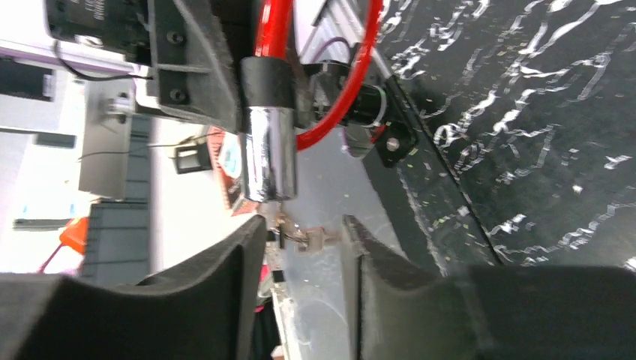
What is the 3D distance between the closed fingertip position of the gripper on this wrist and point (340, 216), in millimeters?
454

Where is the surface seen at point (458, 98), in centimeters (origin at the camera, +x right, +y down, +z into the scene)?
(17.2, -10.4, 39.7)

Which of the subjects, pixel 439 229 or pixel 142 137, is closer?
pixel 439 229

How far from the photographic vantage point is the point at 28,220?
7.094 ft

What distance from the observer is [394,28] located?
50.1cm

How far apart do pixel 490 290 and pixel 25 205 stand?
2.983 meters

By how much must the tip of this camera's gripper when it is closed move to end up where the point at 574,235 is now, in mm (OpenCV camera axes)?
(237, 29, 138)

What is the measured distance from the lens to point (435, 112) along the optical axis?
0.427 meters

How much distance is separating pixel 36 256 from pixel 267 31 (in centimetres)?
268.7

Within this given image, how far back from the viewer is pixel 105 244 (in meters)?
1.970

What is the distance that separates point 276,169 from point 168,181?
8.377ft

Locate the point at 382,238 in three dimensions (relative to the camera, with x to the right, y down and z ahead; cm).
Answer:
(9.8, 8.5, 49.8)

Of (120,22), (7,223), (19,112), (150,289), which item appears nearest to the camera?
(150,289)

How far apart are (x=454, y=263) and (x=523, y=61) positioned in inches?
9.30

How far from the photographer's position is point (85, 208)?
2.281m

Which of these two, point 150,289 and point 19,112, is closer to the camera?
point 150,289

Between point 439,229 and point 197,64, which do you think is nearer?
point 197,64

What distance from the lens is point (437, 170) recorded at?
421mm

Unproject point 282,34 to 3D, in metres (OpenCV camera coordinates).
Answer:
(-0.016, -0.067, 0.146)

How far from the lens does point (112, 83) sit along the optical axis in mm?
807

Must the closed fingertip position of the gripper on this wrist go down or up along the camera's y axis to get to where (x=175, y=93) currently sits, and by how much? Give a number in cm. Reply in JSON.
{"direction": "up", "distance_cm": 6.7}

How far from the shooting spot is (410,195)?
454 millimetres

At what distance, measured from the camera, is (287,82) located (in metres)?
0.141

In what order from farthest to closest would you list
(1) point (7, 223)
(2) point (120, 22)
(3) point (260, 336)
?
1. (1) point (7, 223)
2. (3) point (260, 336)
3. (2) point (120, 22)

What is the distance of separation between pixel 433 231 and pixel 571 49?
0.238 m

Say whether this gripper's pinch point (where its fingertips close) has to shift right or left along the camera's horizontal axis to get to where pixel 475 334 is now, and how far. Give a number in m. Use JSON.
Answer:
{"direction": "right", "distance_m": 0.023}

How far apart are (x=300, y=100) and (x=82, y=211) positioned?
2.795 m
